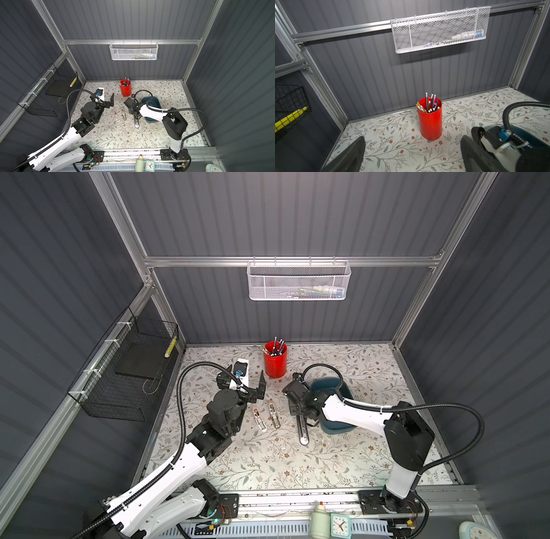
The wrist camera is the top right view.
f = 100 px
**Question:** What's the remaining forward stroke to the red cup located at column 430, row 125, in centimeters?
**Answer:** 22.3 cm

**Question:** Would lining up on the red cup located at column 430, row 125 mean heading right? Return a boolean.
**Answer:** True

